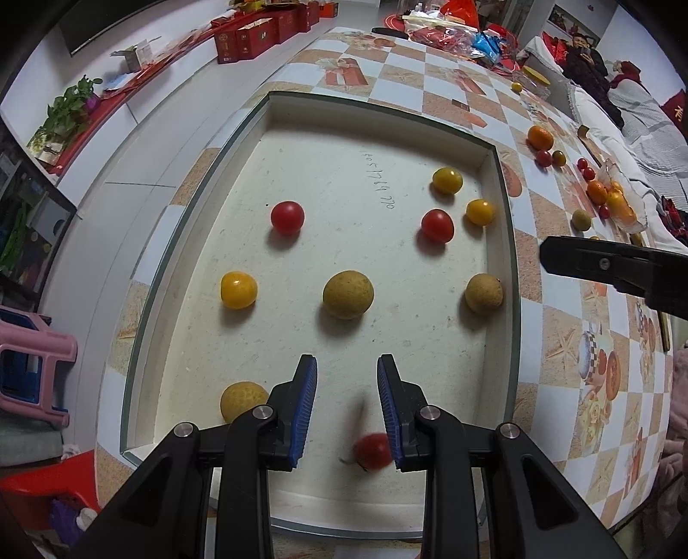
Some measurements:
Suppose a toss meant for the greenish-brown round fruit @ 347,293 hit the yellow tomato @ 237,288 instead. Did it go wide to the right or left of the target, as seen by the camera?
Left
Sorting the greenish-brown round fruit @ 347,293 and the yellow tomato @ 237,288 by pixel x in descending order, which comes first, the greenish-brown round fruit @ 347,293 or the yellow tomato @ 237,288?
The greenish-brown round fruit
